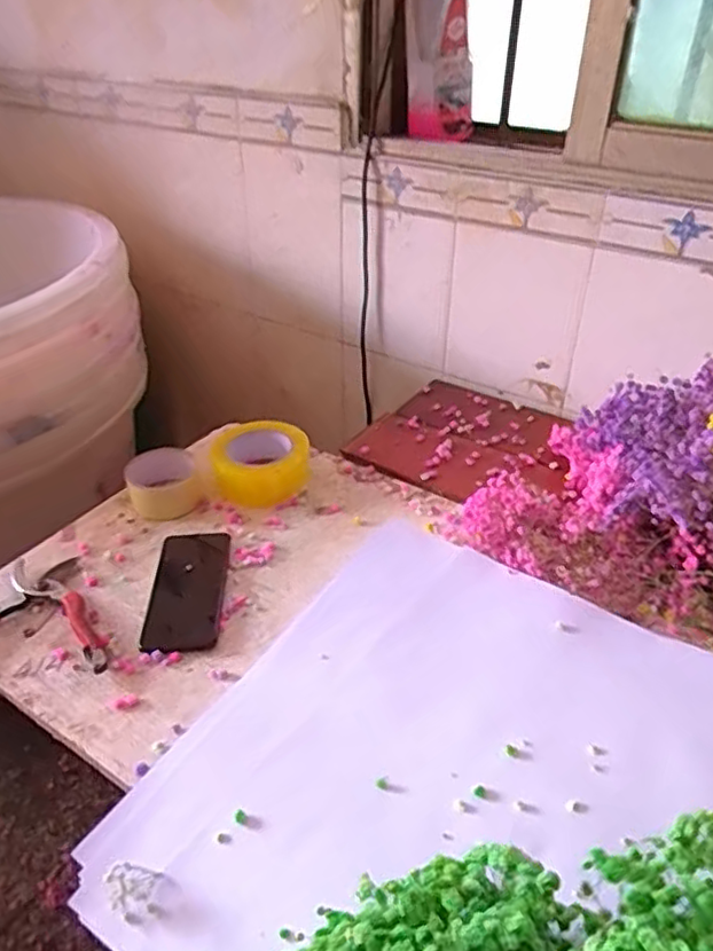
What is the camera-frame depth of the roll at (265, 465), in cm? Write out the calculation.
Edge pixels: (207, 459), (310, 459)
Actual size across the view: about 13.2 cm
Apparent size = 310 - 207 = 103 px
Focal length: about 700 px
Distance from the camera = focal length * actual size / apparent size = 700 * 13.2 / 103 = 89.7 cm
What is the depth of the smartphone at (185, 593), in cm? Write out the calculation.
Edge pixels: (194, 533), (177, 652)
Actual size across the view: about 12.8 cm
Apparent size = sqrt((194 - 177)^2 + (652 - 533)^2) = 120 px
Distance from the camera = focal length * actual size / apparent size = 700 * 12.8 / 120 = 74.7 cm
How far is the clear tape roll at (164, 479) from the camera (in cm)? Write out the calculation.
Edge pixels: (125, 485), (204, 485)
Actual size across the view: about 9.7 cm
Apparent size = 204 - 125 = 79 px
Distance from the camera = focal length * actual size / apparent size = 700 * 9.7 / 79 = 85.9 cm
